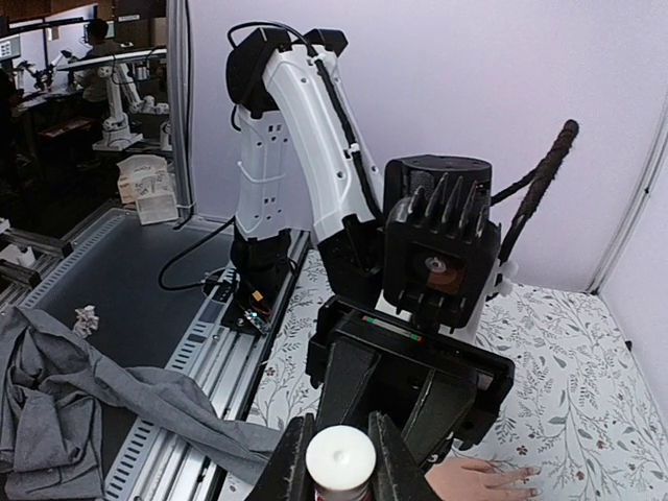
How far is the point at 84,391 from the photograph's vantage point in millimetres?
370

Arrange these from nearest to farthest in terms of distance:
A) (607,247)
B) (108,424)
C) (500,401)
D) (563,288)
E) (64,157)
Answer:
(500,401) < (108,424) < (607,247) < (563,288) < (64,157)

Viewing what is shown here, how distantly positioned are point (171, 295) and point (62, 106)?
121.94 inches

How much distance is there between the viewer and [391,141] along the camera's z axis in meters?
0.652

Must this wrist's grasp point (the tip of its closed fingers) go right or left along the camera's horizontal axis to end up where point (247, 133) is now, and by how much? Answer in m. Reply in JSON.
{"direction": "left", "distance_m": 0.103}

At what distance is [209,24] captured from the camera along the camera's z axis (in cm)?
56.3

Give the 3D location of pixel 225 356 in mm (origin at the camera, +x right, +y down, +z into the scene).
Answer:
(-162, 159, 494)

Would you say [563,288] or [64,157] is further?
[64,157]

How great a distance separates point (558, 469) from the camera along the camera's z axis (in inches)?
14.19

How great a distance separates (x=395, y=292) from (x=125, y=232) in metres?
0.784

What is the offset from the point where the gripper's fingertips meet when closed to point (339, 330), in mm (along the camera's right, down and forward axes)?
(1, -15, 65)

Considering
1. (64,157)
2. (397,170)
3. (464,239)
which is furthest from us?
(64,157)

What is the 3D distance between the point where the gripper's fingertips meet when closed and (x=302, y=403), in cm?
38.7

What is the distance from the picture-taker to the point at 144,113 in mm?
1082

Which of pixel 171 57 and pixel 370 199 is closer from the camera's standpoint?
pixel 370 199

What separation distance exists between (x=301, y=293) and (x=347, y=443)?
566mm

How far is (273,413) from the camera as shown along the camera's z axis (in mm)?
428

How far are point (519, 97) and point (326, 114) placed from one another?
0.468m

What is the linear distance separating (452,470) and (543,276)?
0.579 m

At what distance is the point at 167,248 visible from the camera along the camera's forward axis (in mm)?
690

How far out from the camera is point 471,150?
0.635 m

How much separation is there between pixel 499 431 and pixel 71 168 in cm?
349.6

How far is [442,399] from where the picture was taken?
0.129 meters

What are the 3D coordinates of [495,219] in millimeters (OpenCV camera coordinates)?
(338, -62, 702)

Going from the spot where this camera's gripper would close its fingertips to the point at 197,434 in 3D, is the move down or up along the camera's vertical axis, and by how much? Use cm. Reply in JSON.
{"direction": "down", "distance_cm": 15.4}

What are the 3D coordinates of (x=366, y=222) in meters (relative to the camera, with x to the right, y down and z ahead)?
(0.025, -0.021, 0.285)
